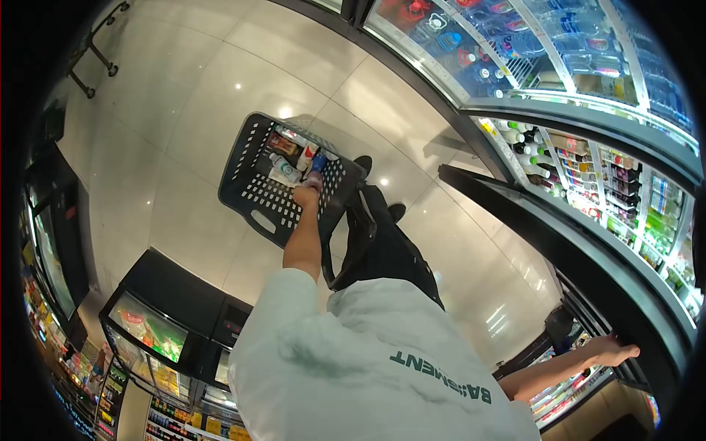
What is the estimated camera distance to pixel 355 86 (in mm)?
1086

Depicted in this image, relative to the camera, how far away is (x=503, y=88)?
0.712m

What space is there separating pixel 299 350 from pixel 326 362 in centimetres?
2.8

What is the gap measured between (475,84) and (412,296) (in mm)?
1033

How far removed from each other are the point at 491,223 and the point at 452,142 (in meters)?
0.837

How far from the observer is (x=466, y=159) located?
4.742ft

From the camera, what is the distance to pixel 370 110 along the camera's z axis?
1.172 meters

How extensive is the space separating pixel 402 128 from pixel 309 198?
2.956ft

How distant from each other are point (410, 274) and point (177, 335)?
201.6cm

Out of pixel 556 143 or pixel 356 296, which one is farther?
pixel 556 143

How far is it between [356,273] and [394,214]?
1.081m

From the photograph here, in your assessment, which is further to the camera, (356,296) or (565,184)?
(565,184)

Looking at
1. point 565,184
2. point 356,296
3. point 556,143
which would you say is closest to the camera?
point 356,296

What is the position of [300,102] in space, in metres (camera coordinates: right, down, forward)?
(-0.371, -0.782, 1.112)

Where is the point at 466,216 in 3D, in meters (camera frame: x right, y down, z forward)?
(0.816, -0.161, 1.674)

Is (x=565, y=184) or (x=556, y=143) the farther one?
(x=565, y=184)

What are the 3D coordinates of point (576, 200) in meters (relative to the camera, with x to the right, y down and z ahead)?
(1.275, -0.222, 0.893)

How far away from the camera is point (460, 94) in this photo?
32.02 inches

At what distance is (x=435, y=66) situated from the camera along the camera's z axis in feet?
2.406

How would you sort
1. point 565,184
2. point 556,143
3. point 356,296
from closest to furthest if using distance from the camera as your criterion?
point 356,296 → point 556,143 → point 565,184

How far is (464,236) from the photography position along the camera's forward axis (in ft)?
5.965

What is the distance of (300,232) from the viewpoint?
521 mm

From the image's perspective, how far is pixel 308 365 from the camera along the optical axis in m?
0.179
